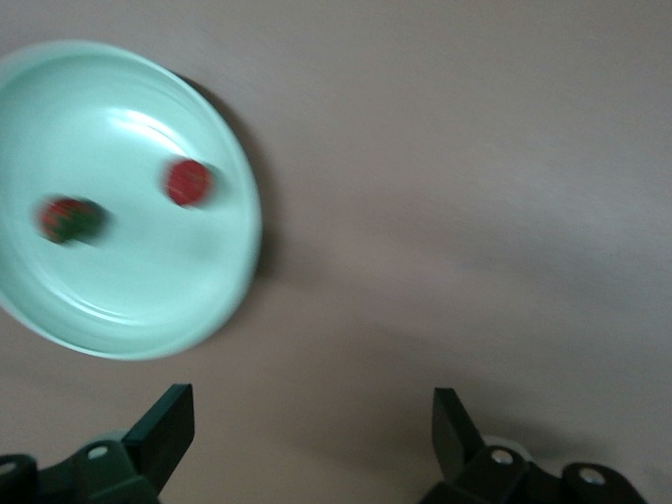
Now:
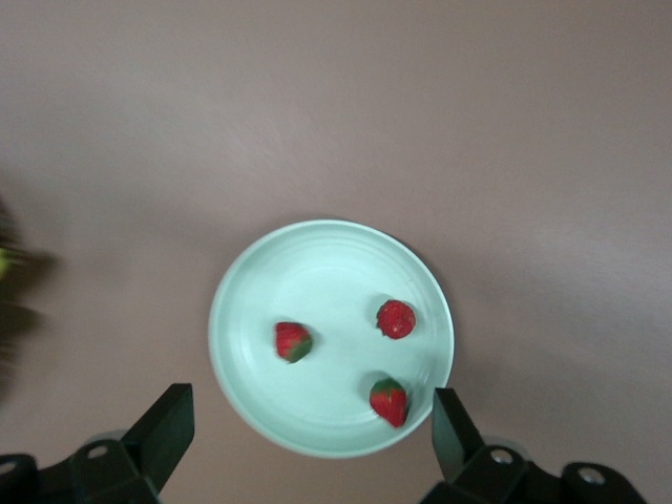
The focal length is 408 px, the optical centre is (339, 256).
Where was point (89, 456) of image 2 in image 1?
on the gripper
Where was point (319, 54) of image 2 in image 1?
out of view
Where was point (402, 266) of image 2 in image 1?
[194, 113]
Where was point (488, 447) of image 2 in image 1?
on the gripper
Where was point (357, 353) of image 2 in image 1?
[154, 232]
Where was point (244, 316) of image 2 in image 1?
[6, 186]
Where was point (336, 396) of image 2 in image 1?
[134, 287]
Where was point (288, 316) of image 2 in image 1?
[65, 187]
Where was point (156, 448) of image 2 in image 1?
on the gripper
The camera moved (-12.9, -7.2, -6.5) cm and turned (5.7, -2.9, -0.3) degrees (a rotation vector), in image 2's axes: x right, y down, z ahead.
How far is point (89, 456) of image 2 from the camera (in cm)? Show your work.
In image 1: it moves with the camera, so can't triangulate
Estimated depth ≈ 10.1 cm
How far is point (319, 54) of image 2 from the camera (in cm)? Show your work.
In image 1: out of view, so can't triangulate
Estimated depth ≈ 32.9 cm
